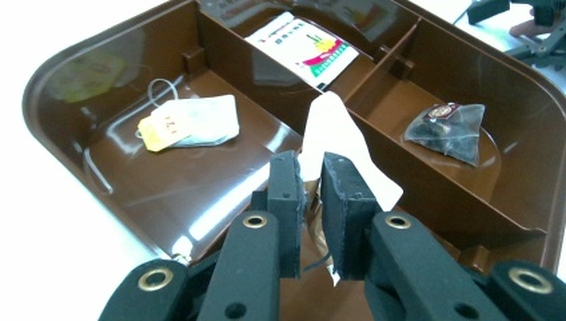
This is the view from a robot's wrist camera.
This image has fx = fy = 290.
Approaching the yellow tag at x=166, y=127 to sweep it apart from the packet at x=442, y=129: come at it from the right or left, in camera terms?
right

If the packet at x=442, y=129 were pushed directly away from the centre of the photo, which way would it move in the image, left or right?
right

